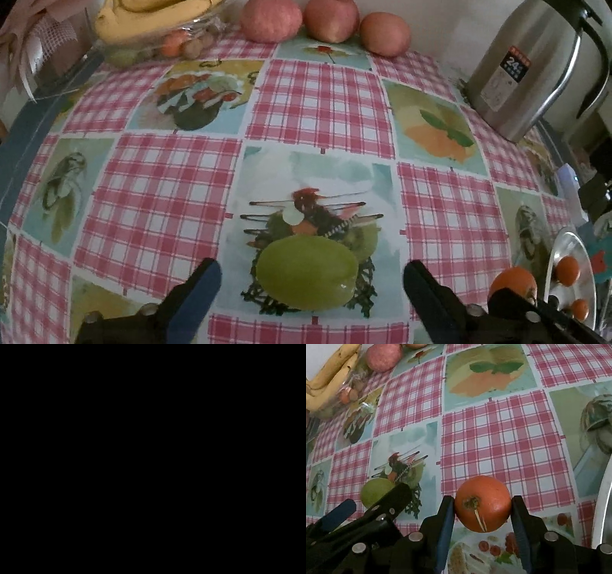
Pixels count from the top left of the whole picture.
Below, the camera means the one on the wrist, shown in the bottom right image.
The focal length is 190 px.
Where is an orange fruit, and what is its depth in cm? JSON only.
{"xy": [483, 504], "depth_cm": 10.2}
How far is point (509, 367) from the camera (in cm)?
22.1
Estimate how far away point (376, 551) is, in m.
0.068
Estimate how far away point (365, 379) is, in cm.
34.0
